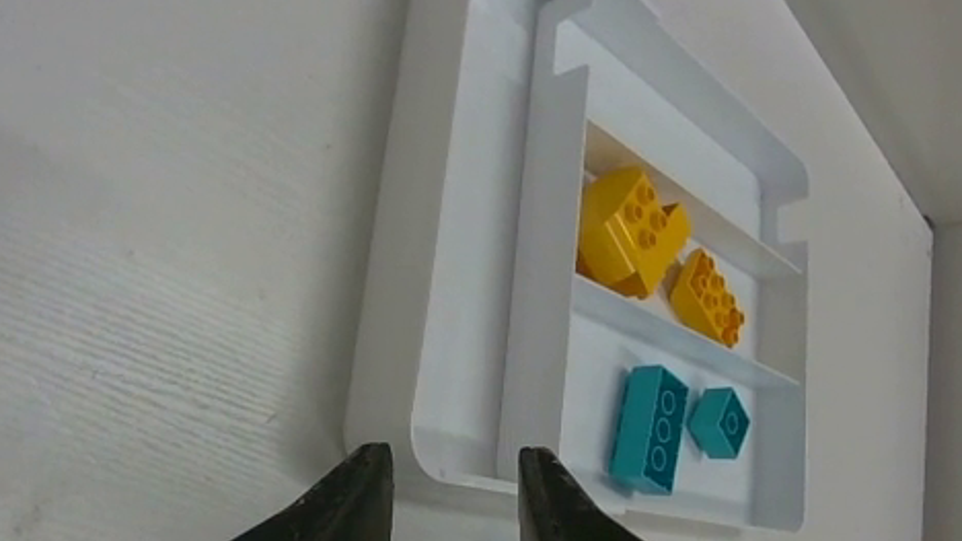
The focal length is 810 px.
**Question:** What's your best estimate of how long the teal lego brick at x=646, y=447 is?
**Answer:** About 6.7 centimetres

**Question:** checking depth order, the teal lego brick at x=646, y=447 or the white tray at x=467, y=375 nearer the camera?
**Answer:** The white tray

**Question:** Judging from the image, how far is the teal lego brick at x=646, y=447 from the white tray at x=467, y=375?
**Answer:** About 11.3 centimetres

